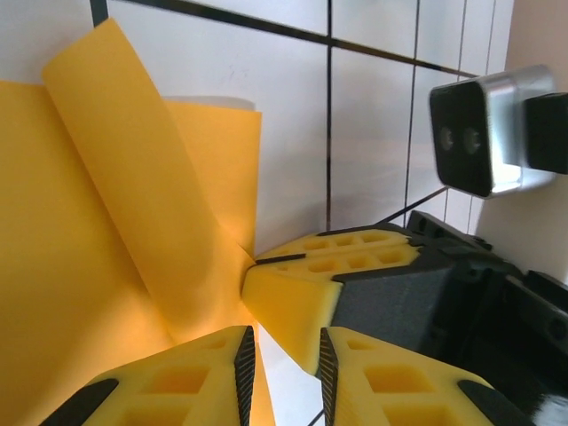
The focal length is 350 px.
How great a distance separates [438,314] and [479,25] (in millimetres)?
323

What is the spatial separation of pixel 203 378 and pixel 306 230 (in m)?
0.10

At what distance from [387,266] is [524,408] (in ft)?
0.18

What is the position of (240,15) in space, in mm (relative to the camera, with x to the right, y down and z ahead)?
(-14, -66, 116)

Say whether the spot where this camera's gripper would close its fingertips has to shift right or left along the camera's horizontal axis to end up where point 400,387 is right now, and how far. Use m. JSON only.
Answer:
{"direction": "right", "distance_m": 0.023}

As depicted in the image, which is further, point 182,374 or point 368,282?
point 368,282

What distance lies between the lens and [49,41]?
0.255ft

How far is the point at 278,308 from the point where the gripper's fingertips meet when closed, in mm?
29

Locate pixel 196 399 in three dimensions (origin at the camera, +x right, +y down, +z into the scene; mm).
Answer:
(-14, 30, 57)

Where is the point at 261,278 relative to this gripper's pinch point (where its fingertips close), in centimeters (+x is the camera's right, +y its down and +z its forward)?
(-0.9, -1.1, 3.3)

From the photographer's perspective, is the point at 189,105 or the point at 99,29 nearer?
the point at 99,29

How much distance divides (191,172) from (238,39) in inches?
1.96

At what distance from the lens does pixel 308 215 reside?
0.538 feet

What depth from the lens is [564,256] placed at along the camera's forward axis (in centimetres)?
11.1

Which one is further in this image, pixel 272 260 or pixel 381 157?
pixel 381 157

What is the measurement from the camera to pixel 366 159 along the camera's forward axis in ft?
0.65

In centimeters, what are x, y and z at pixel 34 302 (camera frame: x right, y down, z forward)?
(-6.0, 2.1, 8.4)

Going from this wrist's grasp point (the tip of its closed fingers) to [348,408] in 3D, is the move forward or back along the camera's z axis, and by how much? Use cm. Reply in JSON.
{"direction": "back", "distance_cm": 3.4}

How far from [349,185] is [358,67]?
0.196 feet

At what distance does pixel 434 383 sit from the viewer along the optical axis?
0.06 meters

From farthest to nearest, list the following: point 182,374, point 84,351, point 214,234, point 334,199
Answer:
point 334,199 → point 214,234 → point 84,351 → point 182,374

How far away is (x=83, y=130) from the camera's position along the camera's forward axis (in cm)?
8.1

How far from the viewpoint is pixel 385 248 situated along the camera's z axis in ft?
0.43

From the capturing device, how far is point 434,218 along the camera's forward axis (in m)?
0.17

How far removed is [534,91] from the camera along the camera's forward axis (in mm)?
107

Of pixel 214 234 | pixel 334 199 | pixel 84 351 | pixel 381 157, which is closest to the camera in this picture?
pixel 84 351
